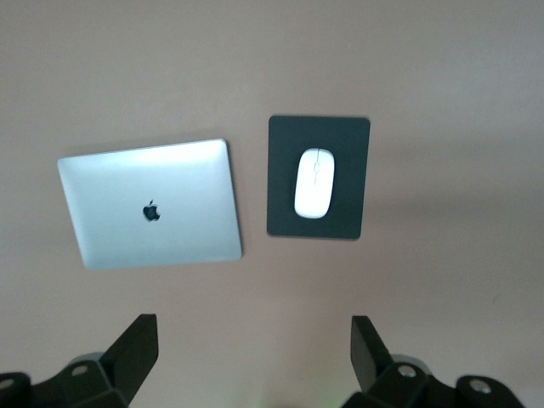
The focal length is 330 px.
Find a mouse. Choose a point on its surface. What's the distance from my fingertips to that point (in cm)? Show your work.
Where the fingertips would meet: pixel (254, 332), depth ≈ 16.4 cm
Mouse: pixel (316, 165), depth ≈ 53.2 cm
Forward = object depth - fingertip depth = 53.2 - 16.4 = 36.8 cm
Right of the fingertips ≈ 7.8 cm
Down from the fingertips ≈ -13.0 cm
Distance = √(forward² + right² + down²) = √(36.8² + 7.8² + (-13.0)²) = 39.8 cm
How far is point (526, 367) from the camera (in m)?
0.617
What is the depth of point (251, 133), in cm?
54.8
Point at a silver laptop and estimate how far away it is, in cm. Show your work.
Location: (150, 206)
Edge pixels: (142, 149), (156, 264)
Size in pixels = √((156 - 142)² + (264 - 149)²) = 116 px
True size ≈ 21.2 cm
Distance = focal length × true size / size in pixels = 330 × 21.2 / 116 = 60.3 cm
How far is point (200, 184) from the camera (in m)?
0.564
